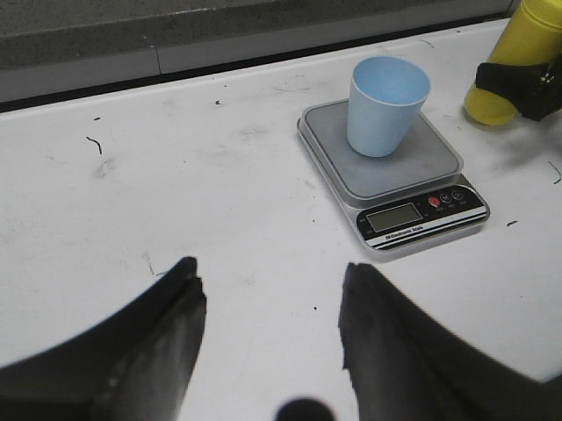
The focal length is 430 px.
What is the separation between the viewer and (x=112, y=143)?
503 millimetres

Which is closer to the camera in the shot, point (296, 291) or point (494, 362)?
point (494, 362)

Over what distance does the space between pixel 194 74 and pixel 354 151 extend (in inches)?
10.53

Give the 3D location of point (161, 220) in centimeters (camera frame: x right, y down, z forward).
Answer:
(-12.3, 3.0, 44.0)

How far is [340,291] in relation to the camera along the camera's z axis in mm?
402

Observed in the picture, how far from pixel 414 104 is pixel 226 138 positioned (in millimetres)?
229

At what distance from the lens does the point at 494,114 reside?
0.53m

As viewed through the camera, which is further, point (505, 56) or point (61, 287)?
point (505, 56)

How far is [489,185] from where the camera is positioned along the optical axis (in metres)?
0.50

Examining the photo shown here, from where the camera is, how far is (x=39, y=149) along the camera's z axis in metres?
0.49

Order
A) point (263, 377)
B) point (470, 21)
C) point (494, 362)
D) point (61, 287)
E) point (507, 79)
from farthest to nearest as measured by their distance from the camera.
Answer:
point (470, 21) → point (507, 79) → point (61, 287) → point (263, 377) → point (494, 362)

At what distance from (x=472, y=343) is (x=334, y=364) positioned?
12.5 cm

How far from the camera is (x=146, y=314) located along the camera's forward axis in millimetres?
85

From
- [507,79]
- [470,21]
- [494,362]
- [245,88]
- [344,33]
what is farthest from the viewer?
[470,21]

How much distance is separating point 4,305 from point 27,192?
4.99 inches

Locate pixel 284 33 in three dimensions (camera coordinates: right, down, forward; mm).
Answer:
(5, -218, 599)

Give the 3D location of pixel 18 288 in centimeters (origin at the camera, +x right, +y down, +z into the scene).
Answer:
(-23.3, 8.7, 38.5)

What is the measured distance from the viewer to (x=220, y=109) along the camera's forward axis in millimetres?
553

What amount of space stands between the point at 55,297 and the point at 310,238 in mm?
239

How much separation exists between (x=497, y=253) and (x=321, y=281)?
0.18m

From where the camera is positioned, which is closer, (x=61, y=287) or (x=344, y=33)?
(x=61, y=287)

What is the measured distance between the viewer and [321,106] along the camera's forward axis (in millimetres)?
508

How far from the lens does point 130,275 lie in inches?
15.72
